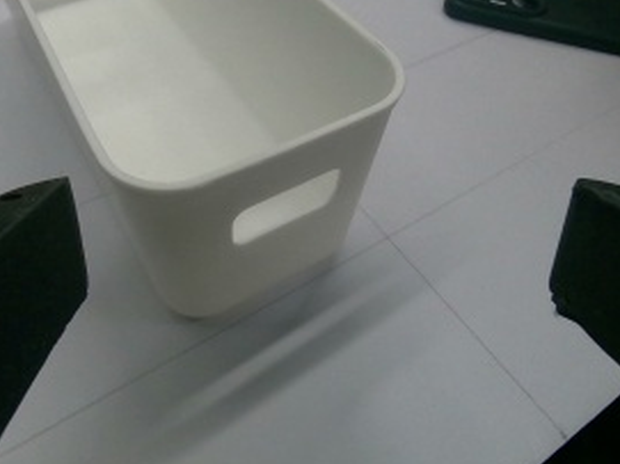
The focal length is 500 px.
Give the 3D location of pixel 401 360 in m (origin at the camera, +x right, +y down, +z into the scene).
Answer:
(0.037, 0.052, 0.204)

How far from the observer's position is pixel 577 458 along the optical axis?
0.187 metres

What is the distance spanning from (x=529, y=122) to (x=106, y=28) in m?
0.264

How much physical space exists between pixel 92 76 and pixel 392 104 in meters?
0.209

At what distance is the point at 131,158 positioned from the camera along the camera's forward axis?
25.1cm

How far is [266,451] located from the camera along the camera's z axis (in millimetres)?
179

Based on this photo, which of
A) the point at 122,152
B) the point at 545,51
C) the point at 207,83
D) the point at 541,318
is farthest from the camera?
the point at 545,51

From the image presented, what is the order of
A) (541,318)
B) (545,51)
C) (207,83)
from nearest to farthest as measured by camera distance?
(541,318)
(207,83)
(545,51)

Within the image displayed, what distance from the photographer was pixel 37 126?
261mm

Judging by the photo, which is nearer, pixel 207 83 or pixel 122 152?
pixel 122 152

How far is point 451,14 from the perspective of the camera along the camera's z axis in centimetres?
34.3

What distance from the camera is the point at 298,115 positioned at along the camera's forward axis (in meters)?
0.227

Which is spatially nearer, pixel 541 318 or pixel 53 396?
pixel 53 396

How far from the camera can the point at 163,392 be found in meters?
0.187

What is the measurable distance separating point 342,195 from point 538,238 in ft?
0.391

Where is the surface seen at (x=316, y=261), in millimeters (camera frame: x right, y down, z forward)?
(3, 14, 226)

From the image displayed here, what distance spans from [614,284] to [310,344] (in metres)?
0.136

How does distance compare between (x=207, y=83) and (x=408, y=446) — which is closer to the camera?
(x=408, y=446)

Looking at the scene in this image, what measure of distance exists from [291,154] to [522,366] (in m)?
0.138

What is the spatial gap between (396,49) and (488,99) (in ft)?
0.220

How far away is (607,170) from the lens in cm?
27.5

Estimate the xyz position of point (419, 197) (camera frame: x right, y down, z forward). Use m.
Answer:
(0.055, -0.017, 0.253)

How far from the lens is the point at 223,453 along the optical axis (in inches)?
6.95
